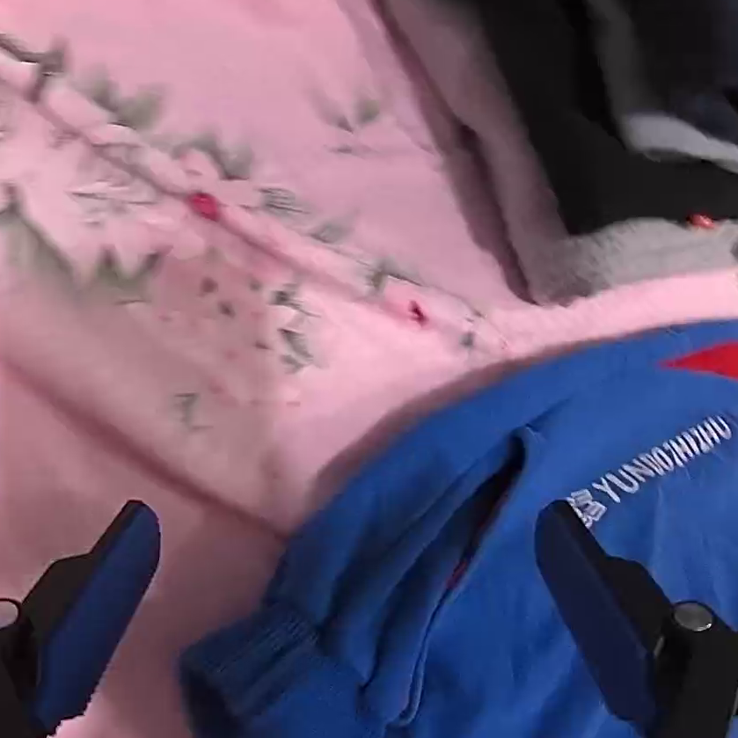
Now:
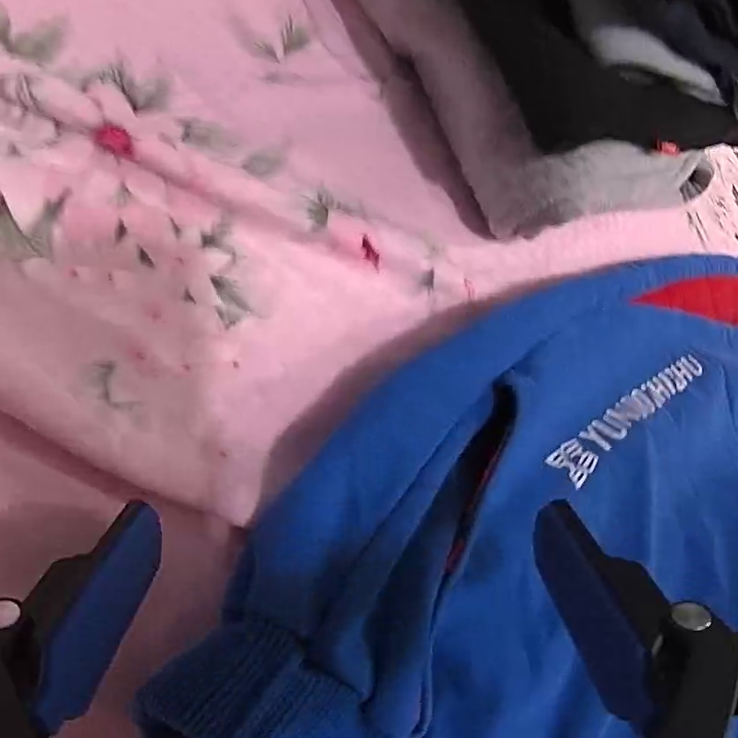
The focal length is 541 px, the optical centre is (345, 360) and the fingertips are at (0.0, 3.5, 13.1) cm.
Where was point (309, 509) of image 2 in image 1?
[338, 525]
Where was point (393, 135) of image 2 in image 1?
[452, 205]
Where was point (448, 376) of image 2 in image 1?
[470, 426]
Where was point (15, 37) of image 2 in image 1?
[119, 100]
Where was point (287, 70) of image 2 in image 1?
[358, 142]
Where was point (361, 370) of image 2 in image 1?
[401, 415]
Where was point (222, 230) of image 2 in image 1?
[293, 289]
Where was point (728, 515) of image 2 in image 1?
out of view
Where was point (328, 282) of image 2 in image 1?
[380, 339]
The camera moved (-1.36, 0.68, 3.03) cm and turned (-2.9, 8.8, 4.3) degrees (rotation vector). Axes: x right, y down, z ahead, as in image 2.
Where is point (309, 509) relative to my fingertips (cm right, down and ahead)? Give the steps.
Same point in image 1: (338, 525)
Lens distortion: small
With the camera's turn undone = (338, 525) rotated by (2.9, -8.8, -4.3) degrees = (266, 500)
Parallax in x = 266 - 309 = -43 px
Pixels from centre = 266 - 345 = -79 px
Depth = (focal length * move right - pixels from centre * move ahead) / parallax = (541 * (-1.36) - (-79) * 3.03) / (-43) = (-735.76 - (-239.37)) / (-43) = -496.39 / (-43) = 11.5 cm
Right of the camera = (x - centre x) * depth / focal length = (309 - 345) * 11.5 / 541 = -0.8 cm
Down from the camera = (y - centre y) * depth / focal length = (509 - 360) * 11.5 / 541 = 3.2 cm
Offset = (right, down, depth) - fingertips = (-0.8, 3.2, 11.5) - (0.0, 3.5, 13.1) = (-0.8, -0.3, -1.6) cm
If I closed now, would that point be between the fingertips? yes
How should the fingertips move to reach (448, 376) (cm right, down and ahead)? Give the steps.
Same point in image 1: (470, 426)
Lens distortion: small
With the camera's turn undone = (470, 426) rotated by (2.9, -8.8, -4.3) degrees = (388, 391)
Parallax in x = 388 - 448 = -60 px
Pixels from centre = 388 - 345 = 43 px
Depth = (focal length * move right - pixels from centre * move ahead) / parallax = (541 * (-1.36) - 43 * 3.03) / (-60) = (-735.76 - 130.29) / (-60) = -866.05 / (-60) = 14.4 cm
Right of the camera = (x - centre x) * depth / focal length = (448 - 345) * 14.4 / 541 = 2.7 cm
Down from the camera = (y - centre y) * depth / focal length = (376 - 360) * 14.4 / 541 = 0.4 cm
Offset = (right, down, depth) - fingertips = (2.7, 0.4, 14.4) - (0.0, 3.5, 13.1) = (2.7, -3.1, 1.3) cm
If I closed now, would that point be between the fingertips? no
